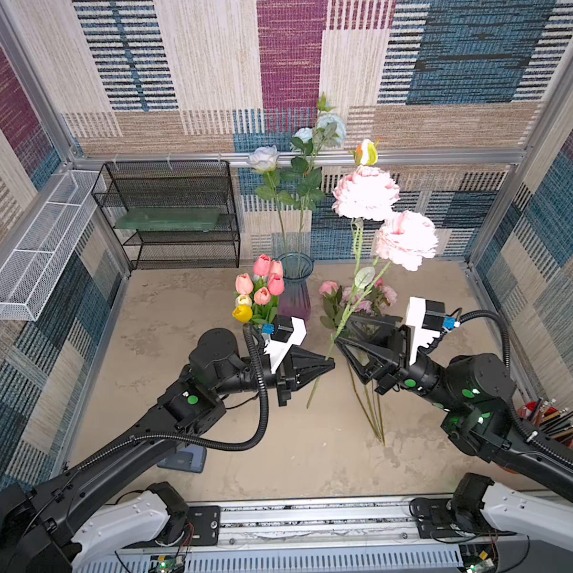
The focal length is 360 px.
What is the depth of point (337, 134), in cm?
83.9
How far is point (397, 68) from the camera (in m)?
0.81
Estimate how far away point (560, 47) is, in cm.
78.5
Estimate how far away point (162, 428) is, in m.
0.50
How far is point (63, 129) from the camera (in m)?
0.89
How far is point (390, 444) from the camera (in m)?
0.85
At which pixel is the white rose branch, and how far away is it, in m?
(295, 178), 0.898 m
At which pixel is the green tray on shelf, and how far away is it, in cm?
(150, 218), 99.4 cm
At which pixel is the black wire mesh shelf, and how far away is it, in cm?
(164, 213), 107.8 cm
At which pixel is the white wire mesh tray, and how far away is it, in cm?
(28, 279), 73.1 cm
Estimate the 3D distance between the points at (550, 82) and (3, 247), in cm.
125.2
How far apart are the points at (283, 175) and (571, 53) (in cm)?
67.7
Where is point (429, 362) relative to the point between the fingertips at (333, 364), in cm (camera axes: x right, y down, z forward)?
13.2, -1.8, -7.9
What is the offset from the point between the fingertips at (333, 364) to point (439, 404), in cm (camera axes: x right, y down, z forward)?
14.5, 4.4, -7.8
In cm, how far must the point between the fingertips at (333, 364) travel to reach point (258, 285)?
24.9
